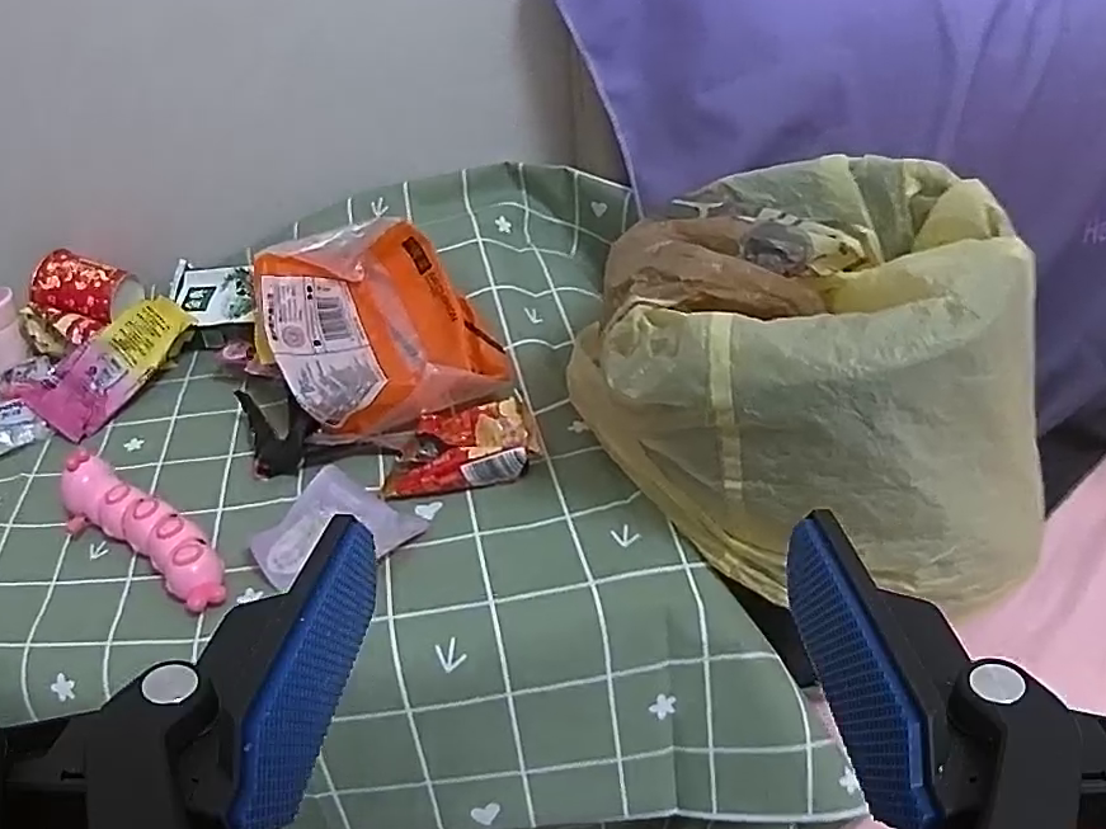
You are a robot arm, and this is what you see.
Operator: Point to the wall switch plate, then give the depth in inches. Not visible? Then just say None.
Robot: None
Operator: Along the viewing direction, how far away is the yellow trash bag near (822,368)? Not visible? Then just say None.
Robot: about 11.6 in
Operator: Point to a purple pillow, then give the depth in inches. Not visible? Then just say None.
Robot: (961,114), 20.6 in
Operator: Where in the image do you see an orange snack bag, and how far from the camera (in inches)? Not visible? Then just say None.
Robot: (377,324), 19.2 in
